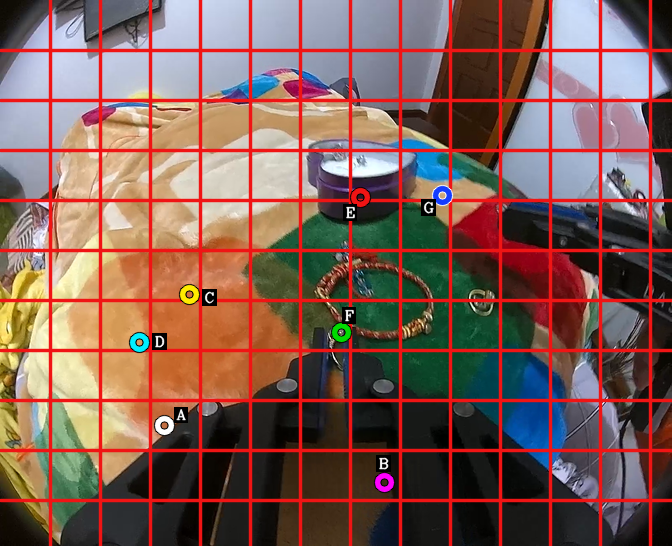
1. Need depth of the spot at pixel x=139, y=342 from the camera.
approx. 8.7 cm
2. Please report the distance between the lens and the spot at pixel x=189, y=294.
approx. 11.4 cm
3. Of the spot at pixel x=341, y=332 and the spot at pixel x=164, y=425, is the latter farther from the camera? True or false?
false
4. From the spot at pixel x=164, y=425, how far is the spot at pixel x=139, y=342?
approx. 3.9 cm
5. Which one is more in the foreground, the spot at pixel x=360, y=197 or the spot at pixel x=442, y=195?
the spot at pixel x=360, y=197
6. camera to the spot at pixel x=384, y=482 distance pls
approx. 7.7 cm
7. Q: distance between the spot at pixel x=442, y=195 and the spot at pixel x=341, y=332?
approx. 16.3 cm
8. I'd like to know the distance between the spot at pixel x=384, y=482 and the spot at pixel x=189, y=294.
approx. 12.4 cm
